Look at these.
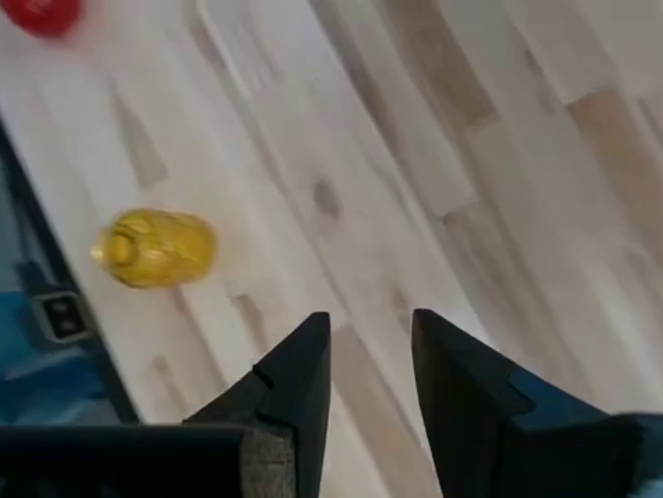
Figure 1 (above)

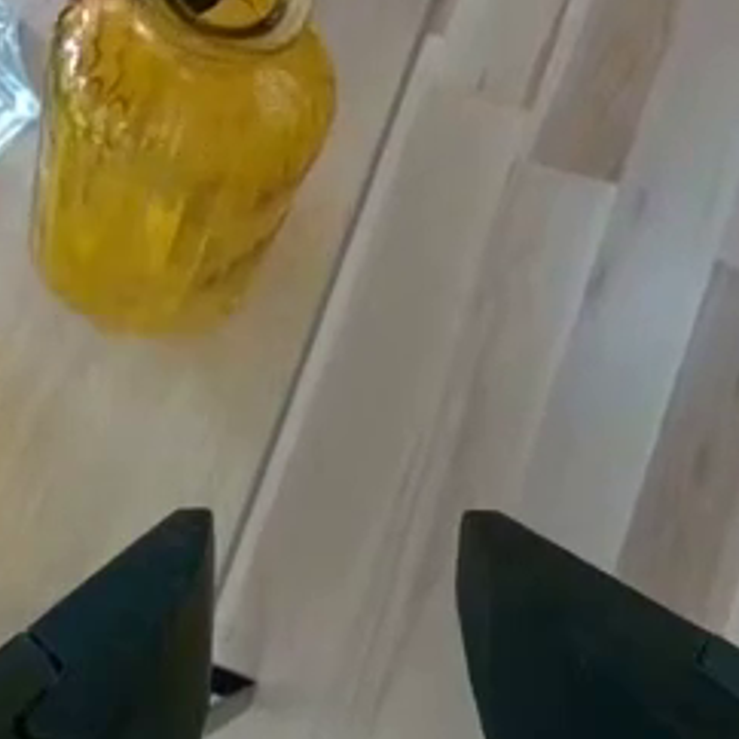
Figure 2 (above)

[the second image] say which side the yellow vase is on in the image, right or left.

left

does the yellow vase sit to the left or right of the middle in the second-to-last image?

left

